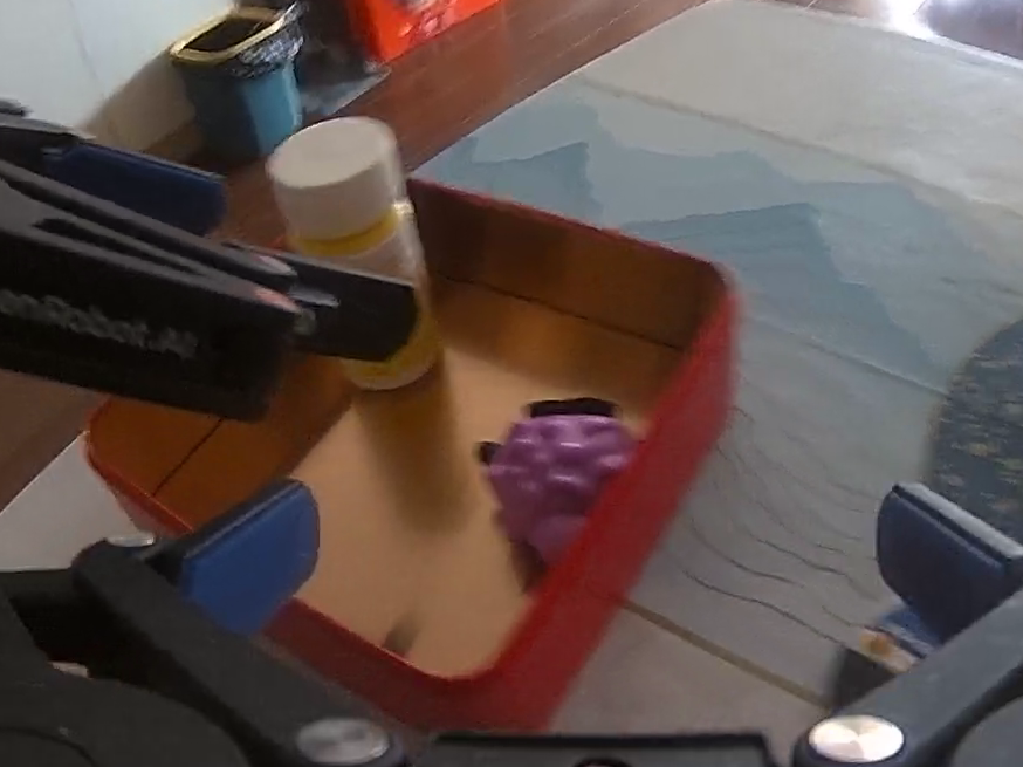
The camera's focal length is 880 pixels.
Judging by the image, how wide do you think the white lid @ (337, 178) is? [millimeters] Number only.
45
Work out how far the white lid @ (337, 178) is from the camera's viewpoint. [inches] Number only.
11.1
